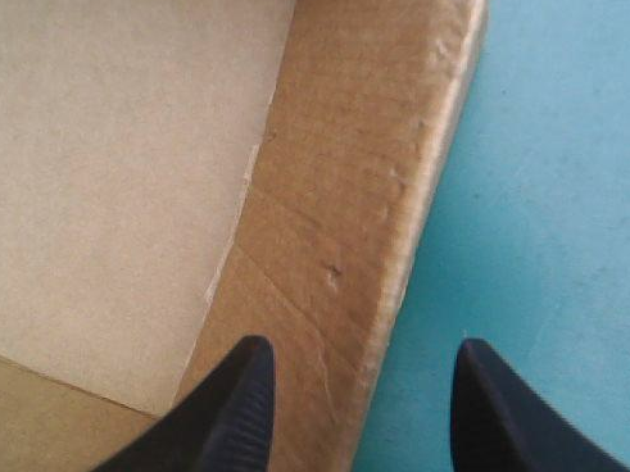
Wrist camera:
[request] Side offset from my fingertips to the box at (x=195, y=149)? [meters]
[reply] Around 0.064 m left.
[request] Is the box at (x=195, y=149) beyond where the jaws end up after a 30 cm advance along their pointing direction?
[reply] no
